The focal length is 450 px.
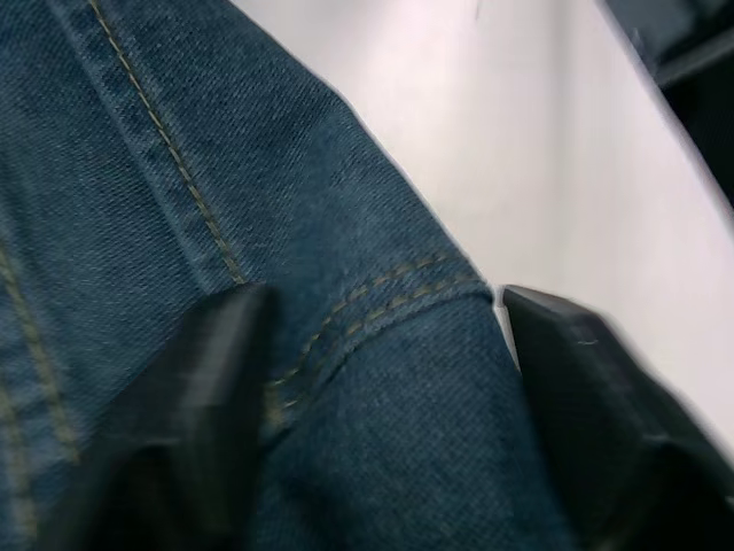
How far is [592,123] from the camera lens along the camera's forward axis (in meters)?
0.205

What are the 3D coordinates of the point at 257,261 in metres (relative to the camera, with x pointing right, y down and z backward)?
(-0.022, -0.003, -0.091)

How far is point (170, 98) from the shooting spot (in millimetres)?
98

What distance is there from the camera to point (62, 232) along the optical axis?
87 mm

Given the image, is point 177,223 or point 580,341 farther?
point 177,223

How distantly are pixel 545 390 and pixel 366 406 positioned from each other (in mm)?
27

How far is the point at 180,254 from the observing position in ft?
0.286

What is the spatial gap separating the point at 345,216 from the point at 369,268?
0.59 inches

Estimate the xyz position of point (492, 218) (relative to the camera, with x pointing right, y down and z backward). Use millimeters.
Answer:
(48, -22, -174)

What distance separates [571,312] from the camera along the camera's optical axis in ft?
0.229

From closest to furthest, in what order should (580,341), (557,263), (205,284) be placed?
(580,341) → (205,284) → (557,263)

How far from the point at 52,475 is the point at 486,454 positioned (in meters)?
0.065

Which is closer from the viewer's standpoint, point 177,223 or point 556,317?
point 556,317

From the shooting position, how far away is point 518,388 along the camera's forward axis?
0.073 metres

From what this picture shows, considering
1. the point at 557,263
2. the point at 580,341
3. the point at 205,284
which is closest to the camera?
the point at 580,341

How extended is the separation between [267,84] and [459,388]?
8.0 centimetres

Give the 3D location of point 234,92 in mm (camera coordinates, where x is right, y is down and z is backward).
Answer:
(-30, -41, -102)

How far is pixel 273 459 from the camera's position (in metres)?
0.074

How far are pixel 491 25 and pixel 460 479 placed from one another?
223mm

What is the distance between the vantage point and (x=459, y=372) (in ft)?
0.230

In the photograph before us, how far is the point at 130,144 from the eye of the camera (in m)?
0.093

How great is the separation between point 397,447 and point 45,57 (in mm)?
108

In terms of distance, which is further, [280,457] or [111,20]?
[111,20]
